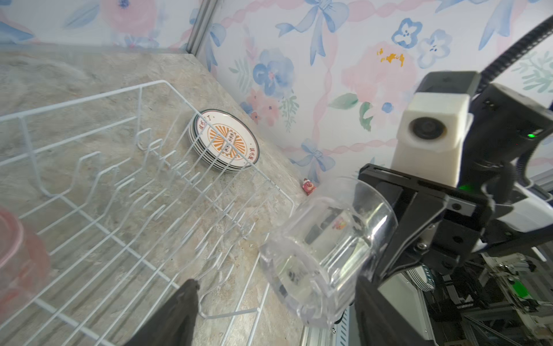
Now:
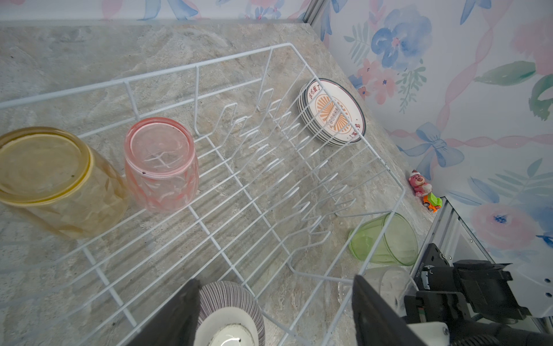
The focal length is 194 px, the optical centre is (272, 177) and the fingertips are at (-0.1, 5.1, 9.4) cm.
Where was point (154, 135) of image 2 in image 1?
out of view
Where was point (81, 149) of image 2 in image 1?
out of view
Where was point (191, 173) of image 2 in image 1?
[21, 262]
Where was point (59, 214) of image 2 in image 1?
out of view
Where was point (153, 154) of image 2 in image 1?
out of view
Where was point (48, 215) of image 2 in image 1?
out of view
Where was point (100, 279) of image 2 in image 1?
out of view
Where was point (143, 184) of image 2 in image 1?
out of view
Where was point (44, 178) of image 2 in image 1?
out of view
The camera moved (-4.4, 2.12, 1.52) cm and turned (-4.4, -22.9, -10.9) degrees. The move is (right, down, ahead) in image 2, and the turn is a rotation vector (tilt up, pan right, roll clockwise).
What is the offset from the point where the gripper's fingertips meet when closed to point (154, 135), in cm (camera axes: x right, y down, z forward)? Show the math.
Same point in image 1: out of view, so can't triangulate
Estimated depth ~ 19.7 cm
Right of the camera ~ -11.9 cm
Down from the camera ~ -3.9 cm
From the fingertips = (right, down, depth) - fingertips = (-11.9, -3.9, 19.7) - (-0.1, 5.1, 9.4) = (-11.8, -9.0, 10.3) cm
If I closed now, would that point be between the fingertips? no
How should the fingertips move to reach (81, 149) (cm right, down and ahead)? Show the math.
Same point in image 1: out of view, so can't triangulate
Estimated depth ~ 16.7 cm
Right of the camera ~ -16.5 cm
Down from the camera ~ -2.2 cm
From the fingertips = (right, down, depth) - fingertips = (-16.5, -2.2, 16.7) - (-0.1, 5.1, 9.4) = (-16.4, -7.3, 7.3) cm
If I closed now, would that point be between the fingertips? no
